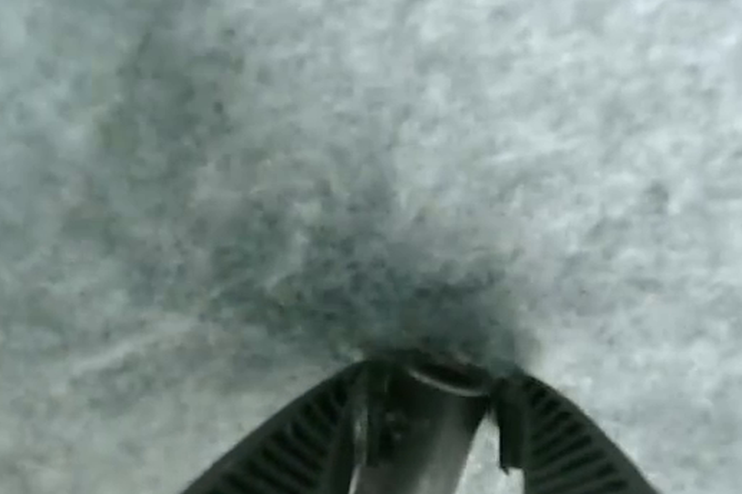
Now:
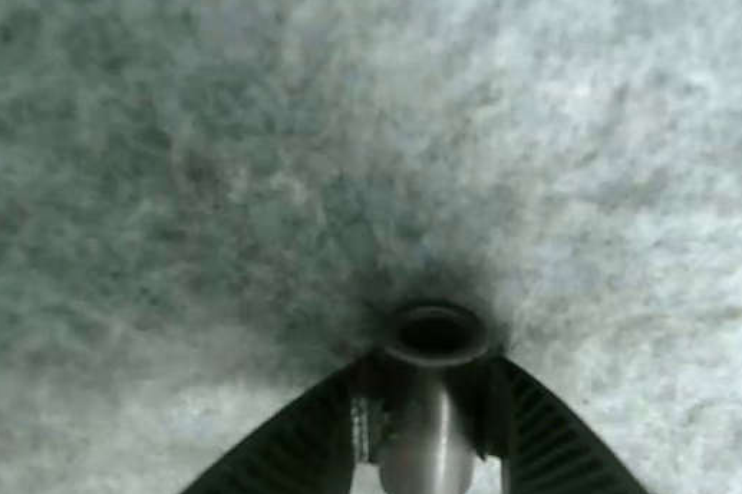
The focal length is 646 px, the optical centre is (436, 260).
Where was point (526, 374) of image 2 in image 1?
on the gripper
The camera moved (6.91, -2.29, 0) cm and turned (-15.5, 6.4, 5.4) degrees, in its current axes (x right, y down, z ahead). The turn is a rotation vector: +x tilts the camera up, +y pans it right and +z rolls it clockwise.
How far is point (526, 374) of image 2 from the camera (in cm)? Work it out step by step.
Match in image 1: it moves with the camera, so can't triangulate
Estimated depth: about 11.5 cm
